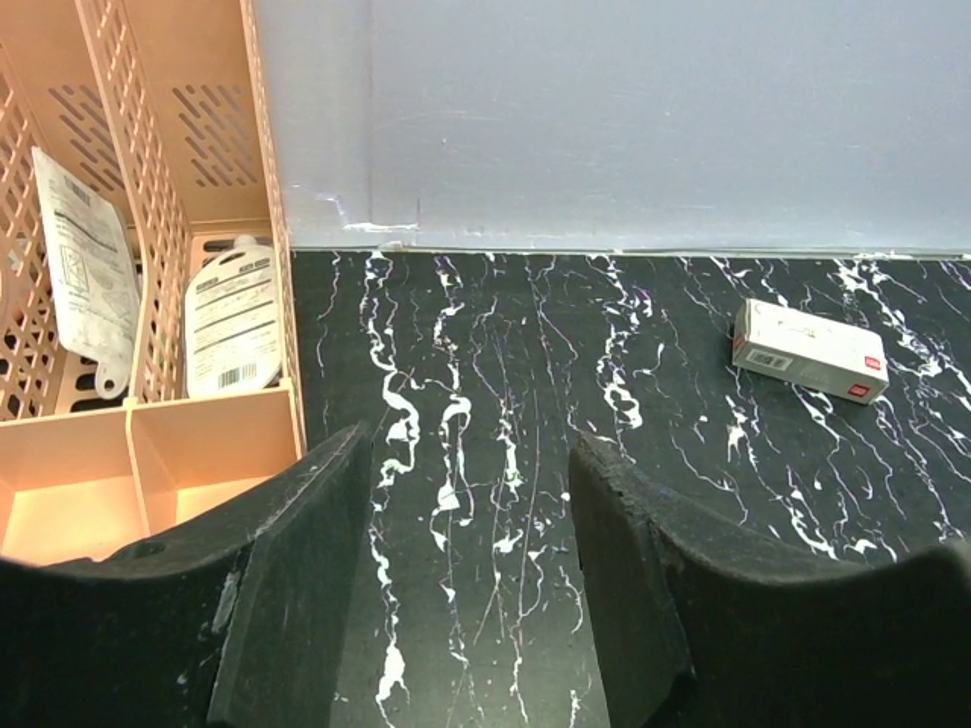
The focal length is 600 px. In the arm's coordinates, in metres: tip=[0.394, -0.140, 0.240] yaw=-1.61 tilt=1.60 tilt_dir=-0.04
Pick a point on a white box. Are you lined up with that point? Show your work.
White box: at (797, 348)
Where the gripper would land, going straight down: (420, 683)
Gap right in the picture ≈ 0.283 m
Gap up in the picture ≈ 0.242 m
Picture right, in the arm's axes = (cos(yaw), sin(yaw)) = (cos(-1.61), sin(-1.61)) = (-0.039, -0.999)
Picture up, in the arm's axes = (-sin(yaw), cos(yaw)) = (0.999, -0.039)
Move = gap right × picture right + gap up × picture up = 0.283 × (-0.039, -0.999) + 0.242 × (0.999, -0.039) = (0.231, -0.292) m
New position = tip + move = (0.394, -0.140) + (0.231, -0.292) = (0.625, -0.432) m
Length of the move = √(0.231² + (-0.292)²) = 0.372 m
Lined up (within 0.02 m)? 0.372 ≥ 0.02, so no
